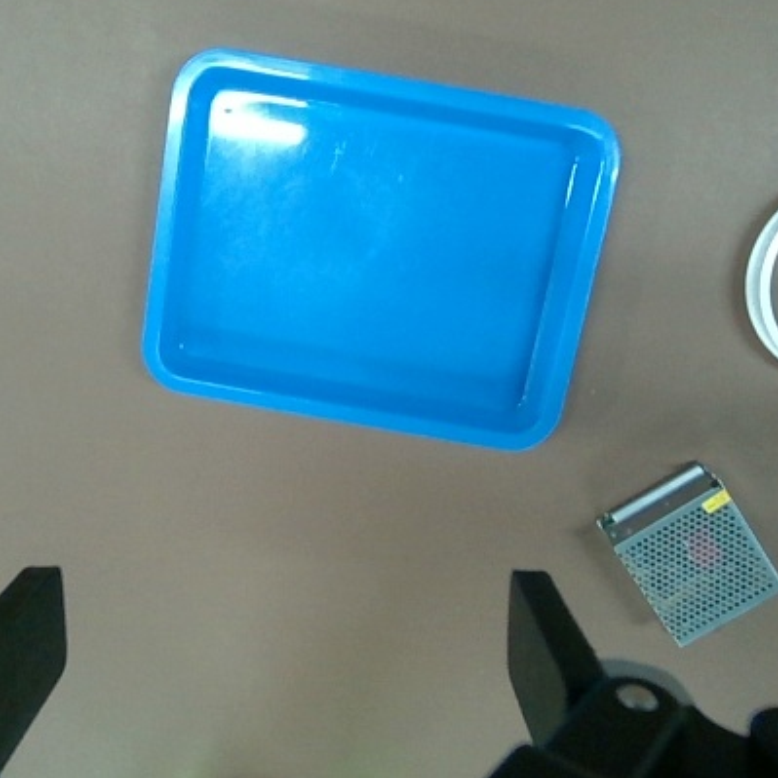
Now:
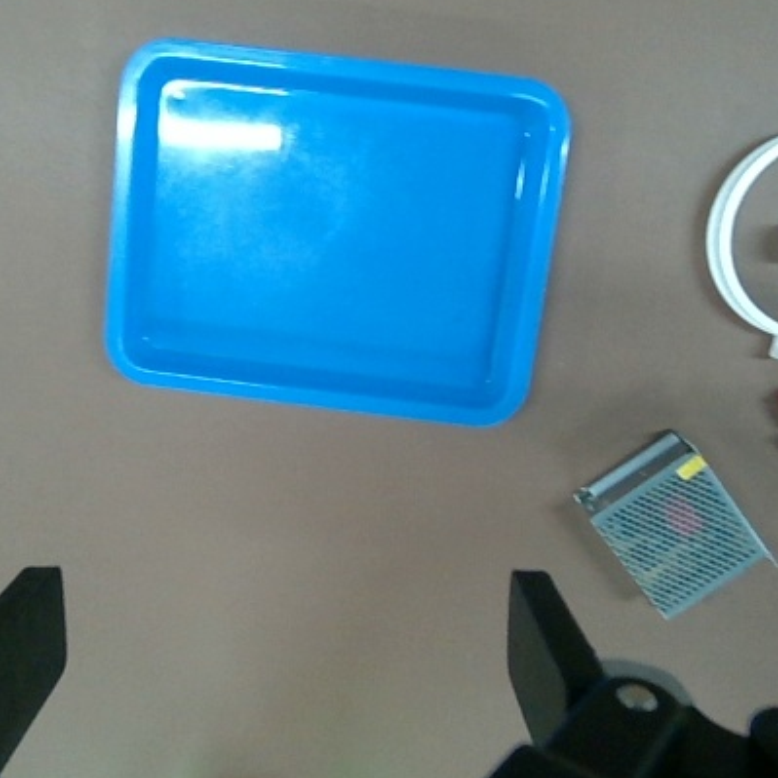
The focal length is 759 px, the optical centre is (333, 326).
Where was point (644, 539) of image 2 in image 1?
[664, 568]
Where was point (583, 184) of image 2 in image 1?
[628, 216]
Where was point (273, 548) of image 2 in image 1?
[296, 558]
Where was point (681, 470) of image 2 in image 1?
[706, 504]
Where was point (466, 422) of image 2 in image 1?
[498, 445]
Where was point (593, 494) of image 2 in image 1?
[616, 520]
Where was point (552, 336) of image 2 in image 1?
[587, 364]
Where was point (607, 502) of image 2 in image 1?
[630, 530]
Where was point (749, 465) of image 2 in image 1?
[771, 500]
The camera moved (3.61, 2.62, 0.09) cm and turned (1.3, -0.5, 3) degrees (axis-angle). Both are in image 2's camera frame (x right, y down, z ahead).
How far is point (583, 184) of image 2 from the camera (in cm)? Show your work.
Match in image 1: (628, 216)
Lens distortion: small
Corrected for the turn = (628, 216) rotated by (-1.3, 0.5, -3) degrees = (629, 218)
Disparity in x = 629 - 583 = 46 px
Pixels from centre = 629 - 333 = 296 px
Depth = (focal length * move right - pixels from centre * move ahead) / disparity = (759 * 3.61 - 296 * 0.09) / 46 = (2739.99 - 26.64) / 46 = 2713.35 / 46 = 59.0 cm
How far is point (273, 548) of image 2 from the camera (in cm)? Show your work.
Match in image 1: (296, 558)
Lens distortion: small
Corrected for the turn = (296, 558) rotated by (-1.3, 0.5, -3) degrees = (315, 578)
Disparity in x = 315 - 273 = 42 px
Pixels from centre = 315 - 333 = -18 px
Depth = (focal length * move right - pixels from centre * move ahead) / disparity = (759 * 3.61 - (-18) * 0.09) / 42 = (2739.99 - (-1.62)) / 42 = 2741.61 / 42 = 65.3 cm
